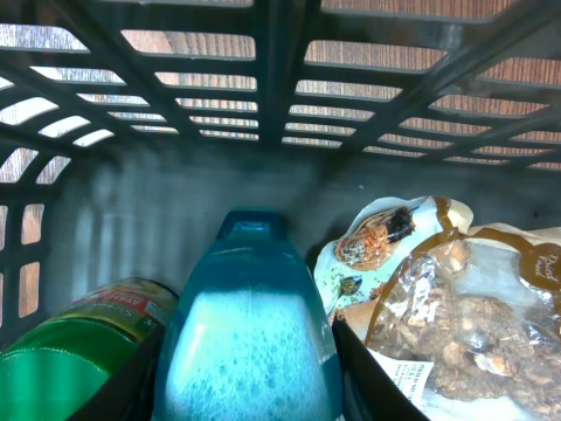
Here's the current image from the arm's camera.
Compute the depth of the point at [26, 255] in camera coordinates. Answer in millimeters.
about 164 mm

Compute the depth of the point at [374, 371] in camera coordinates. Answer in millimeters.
about 71 mm

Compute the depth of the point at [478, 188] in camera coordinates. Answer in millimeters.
about 186 mm

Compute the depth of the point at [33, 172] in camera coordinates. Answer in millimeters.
about 153 mm

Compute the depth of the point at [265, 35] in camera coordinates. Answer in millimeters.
about 67 mm

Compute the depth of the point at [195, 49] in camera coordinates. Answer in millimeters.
about 75 mm

